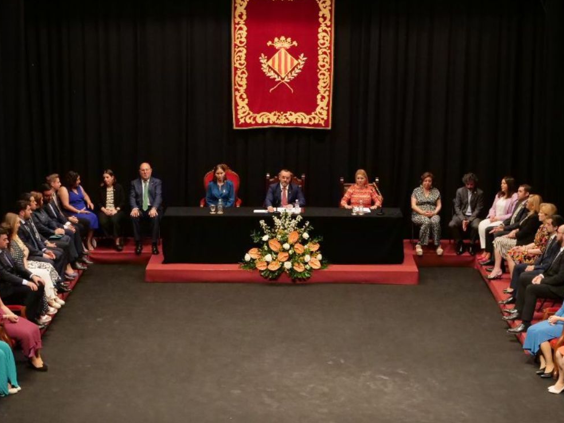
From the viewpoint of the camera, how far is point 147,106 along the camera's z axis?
468 inches

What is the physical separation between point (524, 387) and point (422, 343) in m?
1.17

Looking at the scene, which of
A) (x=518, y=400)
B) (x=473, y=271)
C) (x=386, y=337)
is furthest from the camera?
(x=473, y=271)

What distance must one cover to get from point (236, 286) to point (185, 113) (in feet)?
8.86

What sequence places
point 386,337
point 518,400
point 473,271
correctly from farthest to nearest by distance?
point 473,271, point 386,337, point 518,400

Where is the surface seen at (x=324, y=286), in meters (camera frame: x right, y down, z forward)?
(0.42, 0.74, 10.05)

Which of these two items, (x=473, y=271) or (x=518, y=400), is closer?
(x=518, y=400)

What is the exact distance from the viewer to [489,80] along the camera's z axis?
1171 centimetres

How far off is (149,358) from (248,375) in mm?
882

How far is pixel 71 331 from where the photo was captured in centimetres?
867

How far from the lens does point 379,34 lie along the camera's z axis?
460 inches

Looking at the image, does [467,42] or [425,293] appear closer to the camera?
[425,293]

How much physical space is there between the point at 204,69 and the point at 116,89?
41.5 inches

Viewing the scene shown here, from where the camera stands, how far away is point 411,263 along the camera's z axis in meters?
10.4

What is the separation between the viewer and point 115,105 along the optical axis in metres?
11.9

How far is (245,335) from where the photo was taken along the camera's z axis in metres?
8.58

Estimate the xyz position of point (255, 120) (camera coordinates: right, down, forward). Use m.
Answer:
(-0.31, -1.06, 11.92)

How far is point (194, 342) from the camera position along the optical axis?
27.6ft

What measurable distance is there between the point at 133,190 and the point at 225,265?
151 cm

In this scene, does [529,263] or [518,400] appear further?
[529,263]

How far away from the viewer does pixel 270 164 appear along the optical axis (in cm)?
1205

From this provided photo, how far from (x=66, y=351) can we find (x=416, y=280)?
146 inches

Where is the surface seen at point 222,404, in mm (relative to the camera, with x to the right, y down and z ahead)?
(-415, 1354, 7104)
